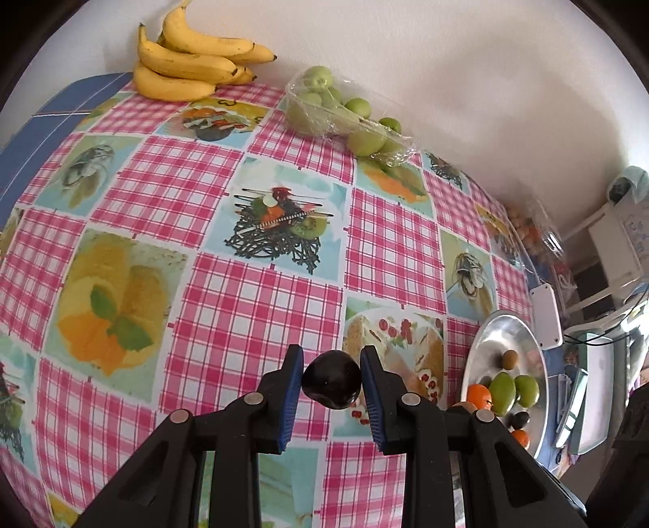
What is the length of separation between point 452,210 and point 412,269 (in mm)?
158

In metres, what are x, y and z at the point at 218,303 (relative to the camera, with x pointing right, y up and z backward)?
(-0.081, -0.012, -0.169)

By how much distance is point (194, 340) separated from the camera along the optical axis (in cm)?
15.3

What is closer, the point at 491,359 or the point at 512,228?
the point at 491,359

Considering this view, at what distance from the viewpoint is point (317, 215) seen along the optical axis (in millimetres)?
232

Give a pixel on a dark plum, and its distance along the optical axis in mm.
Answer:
[332, 385], 110 mm

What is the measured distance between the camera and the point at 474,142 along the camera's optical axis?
35.8cm

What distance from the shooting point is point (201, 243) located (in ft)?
0.589

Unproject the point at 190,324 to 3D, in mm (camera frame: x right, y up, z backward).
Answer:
(-98, -27, -156)

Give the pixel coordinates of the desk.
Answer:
(252, 308)

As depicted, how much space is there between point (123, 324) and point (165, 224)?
0.089 meters

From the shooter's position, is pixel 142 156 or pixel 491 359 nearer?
pixel 142 156

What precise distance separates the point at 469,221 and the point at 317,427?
35.6 cm

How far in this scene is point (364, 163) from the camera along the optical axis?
292mm

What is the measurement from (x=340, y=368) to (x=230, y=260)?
123mm

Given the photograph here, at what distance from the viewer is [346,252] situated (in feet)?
0.751

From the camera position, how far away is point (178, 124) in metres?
0.211

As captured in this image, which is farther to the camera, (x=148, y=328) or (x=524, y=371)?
(x=524, y=371)

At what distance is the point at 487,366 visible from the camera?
24.8 cm
